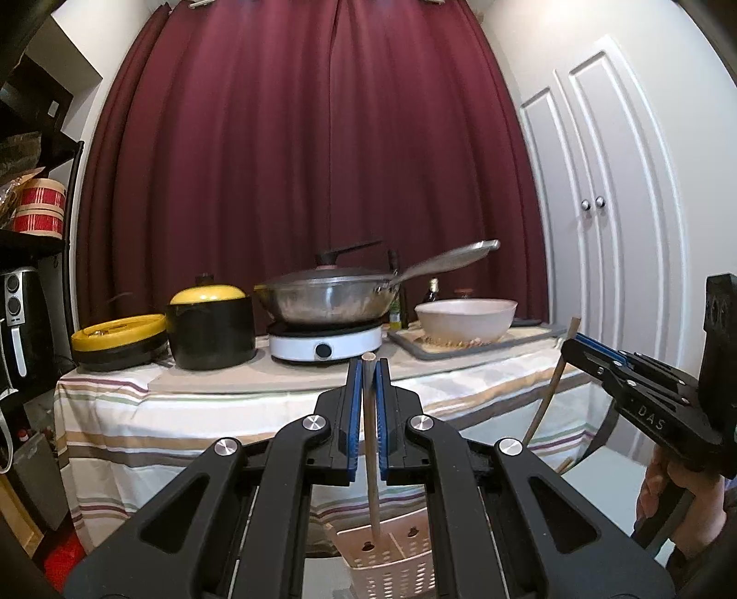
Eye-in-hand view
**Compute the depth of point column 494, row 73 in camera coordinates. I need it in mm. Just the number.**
829

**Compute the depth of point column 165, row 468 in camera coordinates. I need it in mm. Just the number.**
334

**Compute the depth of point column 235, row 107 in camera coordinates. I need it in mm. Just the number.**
805

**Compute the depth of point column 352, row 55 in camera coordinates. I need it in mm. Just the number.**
828

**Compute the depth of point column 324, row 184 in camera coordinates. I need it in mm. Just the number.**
888

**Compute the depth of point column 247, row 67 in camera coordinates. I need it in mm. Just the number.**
774

